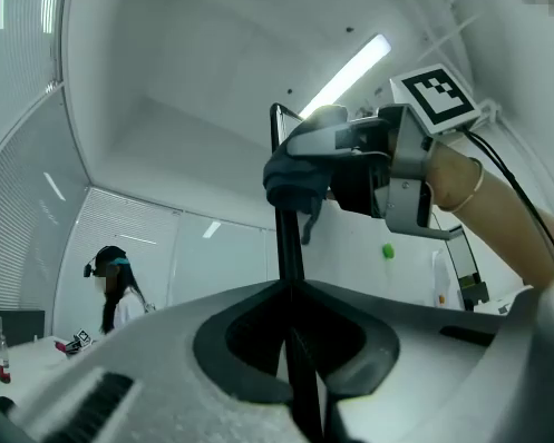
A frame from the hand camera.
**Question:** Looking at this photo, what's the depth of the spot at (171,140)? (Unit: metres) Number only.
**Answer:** 1.97

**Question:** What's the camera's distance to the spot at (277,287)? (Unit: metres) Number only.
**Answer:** 0.10

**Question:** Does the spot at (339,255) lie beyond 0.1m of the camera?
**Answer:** yes

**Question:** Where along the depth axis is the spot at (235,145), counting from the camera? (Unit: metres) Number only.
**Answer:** 2.52

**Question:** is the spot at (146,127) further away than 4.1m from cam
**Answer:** no

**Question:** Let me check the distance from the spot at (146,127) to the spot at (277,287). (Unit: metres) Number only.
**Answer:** 2.78

